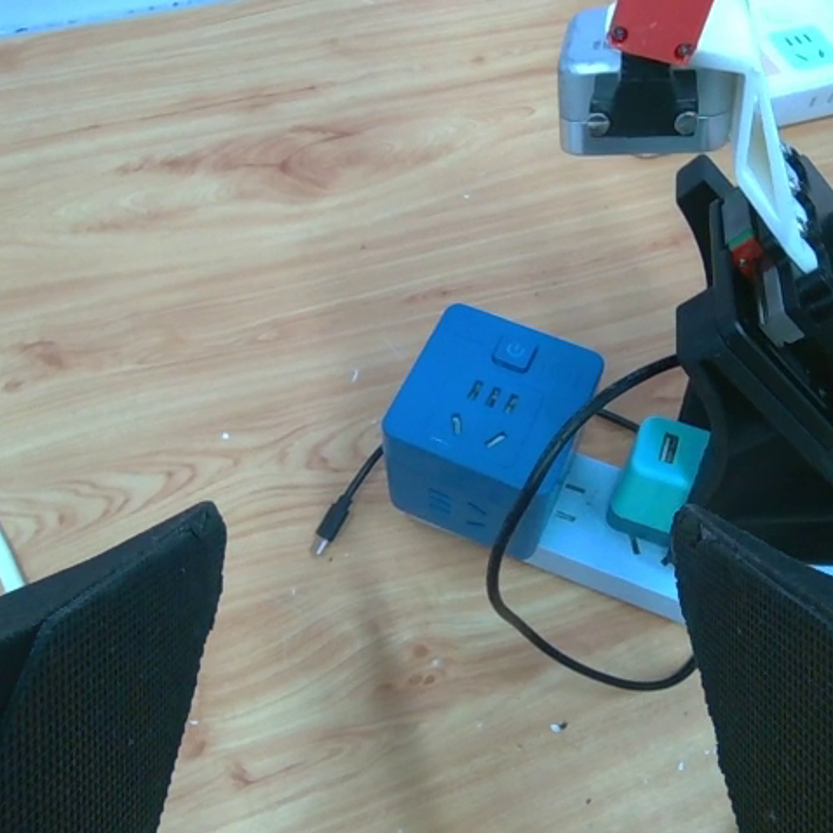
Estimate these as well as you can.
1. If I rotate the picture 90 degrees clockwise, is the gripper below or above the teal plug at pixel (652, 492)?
Above
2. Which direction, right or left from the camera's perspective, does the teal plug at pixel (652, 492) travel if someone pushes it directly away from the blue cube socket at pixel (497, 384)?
Right
